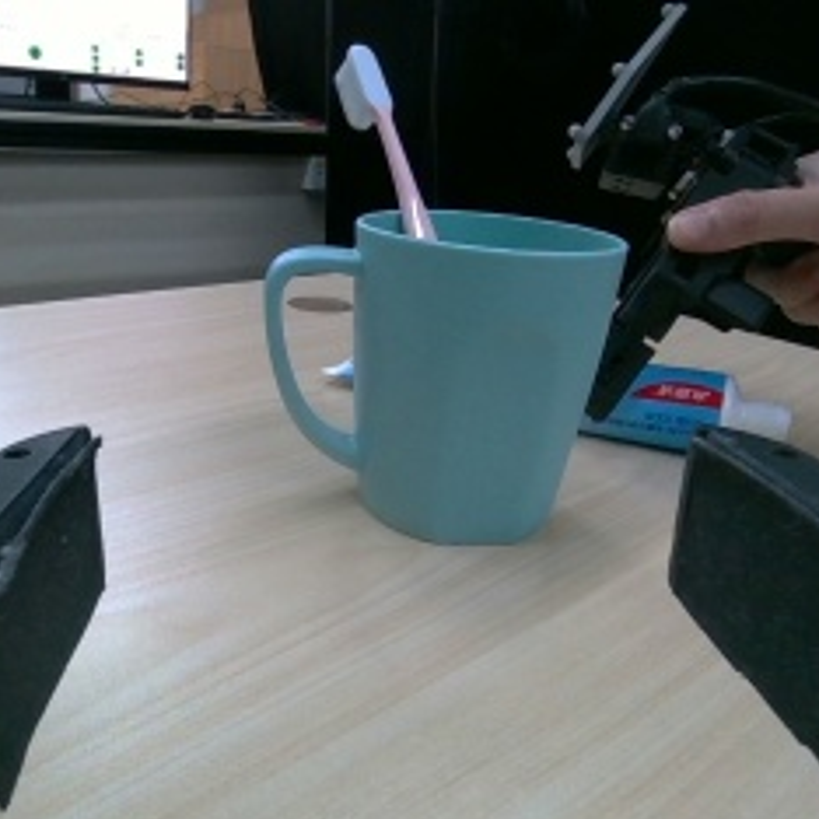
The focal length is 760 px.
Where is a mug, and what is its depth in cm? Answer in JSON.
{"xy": [481, 376], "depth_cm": 22.9}
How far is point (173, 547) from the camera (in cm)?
24.5
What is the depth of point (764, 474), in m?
0.083
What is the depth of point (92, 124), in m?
1.158
